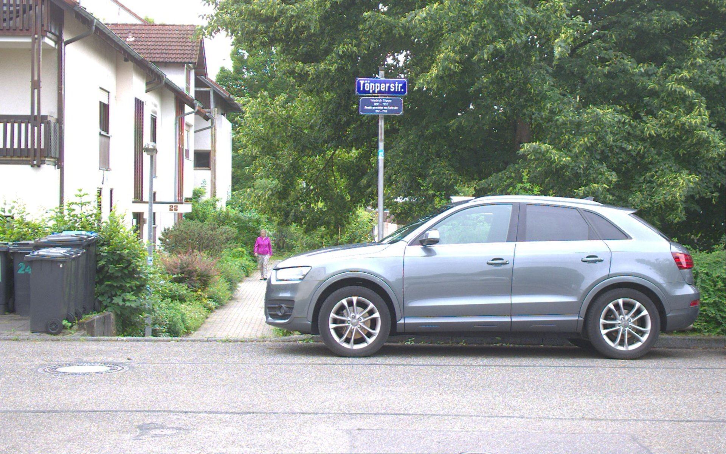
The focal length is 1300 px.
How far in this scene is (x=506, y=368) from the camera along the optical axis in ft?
38.1

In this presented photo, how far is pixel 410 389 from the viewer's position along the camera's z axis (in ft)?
34.0

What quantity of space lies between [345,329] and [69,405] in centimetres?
357

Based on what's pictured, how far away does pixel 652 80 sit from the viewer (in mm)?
16616

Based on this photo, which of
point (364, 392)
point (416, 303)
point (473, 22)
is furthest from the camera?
point (473, 22)

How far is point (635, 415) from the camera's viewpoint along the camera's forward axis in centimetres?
922

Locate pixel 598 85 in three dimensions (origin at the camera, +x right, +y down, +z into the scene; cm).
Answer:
(309, -176, 1680)

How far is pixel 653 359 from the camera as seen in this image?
41.0 feet

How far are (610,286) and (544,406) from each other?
120 inches

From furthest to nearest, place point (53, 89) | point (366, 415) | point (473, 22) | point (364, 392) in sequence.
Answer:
point (53, 89) → point (473, 22) → point (364, 392) → point (366, 415)

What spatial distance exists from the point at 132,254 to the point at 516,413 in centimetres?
867

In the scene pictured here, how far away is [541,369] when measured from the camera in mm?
11664

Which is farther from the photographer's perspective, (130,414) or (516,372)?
(516,372)

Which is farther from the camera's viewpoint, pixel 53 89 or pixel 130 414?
pixel 53 89

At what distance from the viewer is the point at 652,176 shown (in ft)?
53.6

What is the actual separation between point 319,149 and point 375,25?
418 centimetres

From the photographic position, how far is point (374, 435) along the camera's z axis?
8348 millimetres

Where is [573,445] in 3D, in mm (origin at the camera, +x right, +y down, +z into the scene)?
(1319, 1370, 8022)

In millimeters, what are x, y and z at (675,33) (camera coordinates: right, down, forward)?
(4390, -2610, 18068)

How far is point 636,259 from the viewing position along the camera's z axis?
40.8ft

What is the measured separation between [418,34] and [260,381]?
22.2 feet

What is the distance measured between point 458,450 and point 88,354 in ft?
19.2

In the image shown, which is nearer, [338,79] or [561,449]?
[561,449]
